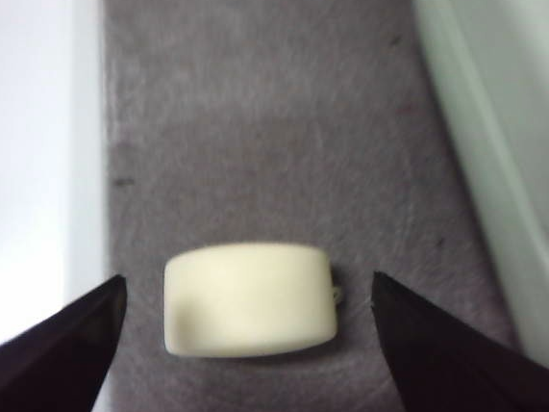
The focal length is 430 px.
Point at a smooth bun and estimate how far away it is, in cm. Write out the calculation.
Location: (249, 299)
Endpoints: (252, 243), (252, 356)
Apparent size = 356 - 243 = 113 px
Real size ≈ 3.7 cm
Distance = focal length · real size / apparent size = 430 · 3.7 / 113 = 14.1 cm
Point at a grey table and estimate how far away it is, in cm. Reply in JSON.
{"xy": [270, 98], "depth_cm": 21.0}
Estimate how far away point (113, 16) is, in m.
0.23
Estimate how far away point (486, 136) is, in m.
0.15
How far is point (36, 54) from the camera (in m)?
0.22
